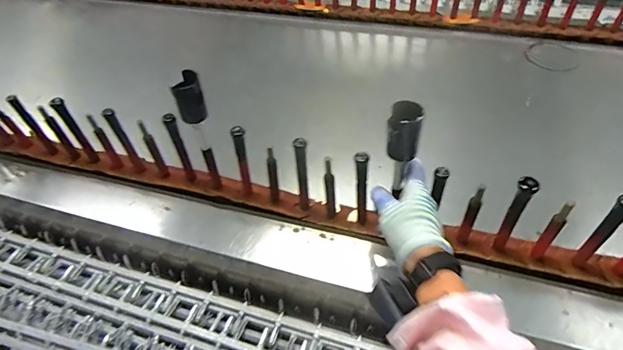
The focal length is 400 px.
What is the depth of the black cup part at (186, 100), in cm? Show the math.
Endpoints: (182, 70), (197, 124)
True size: about 7.8 cm
Size in pixels = sqrt((197 - 182)^2 + (124 - 70)^2) = 56 px
Distance = focal length * true size / size in pixels = 400 * 7.8 / 56 = 55.7 cm
